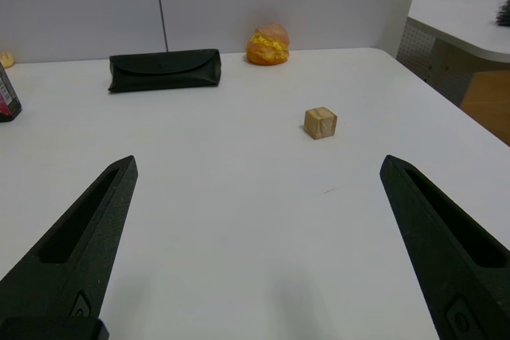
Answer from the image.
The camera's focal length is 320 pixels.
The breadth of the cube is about 1.4 in.
